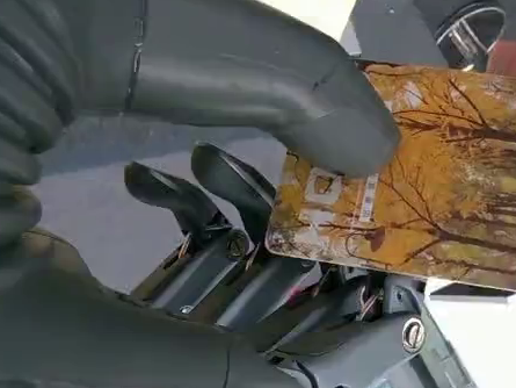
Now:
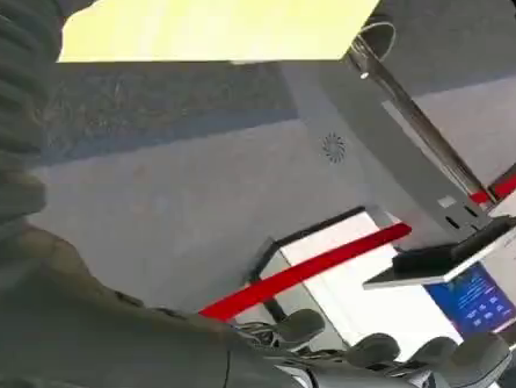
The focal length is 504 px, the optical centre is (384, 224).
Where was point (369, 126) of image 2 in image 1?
hidden
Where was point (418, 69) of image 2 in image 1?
out of view
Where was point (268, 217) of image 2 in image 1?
hidden
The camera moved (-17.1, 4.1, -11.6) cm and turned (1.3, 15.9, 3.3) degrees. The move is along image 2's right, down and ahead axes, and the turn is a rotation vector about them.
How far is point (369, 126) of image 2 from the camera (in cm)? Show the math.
In image 1: hidden, so can't triangulate
Depth by eye ≈ 155.9 cm
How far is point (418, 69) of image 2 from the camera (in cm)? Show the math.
In image 1: out of view, so can't triangulate
Depth by eye ≈ 276.5 cm
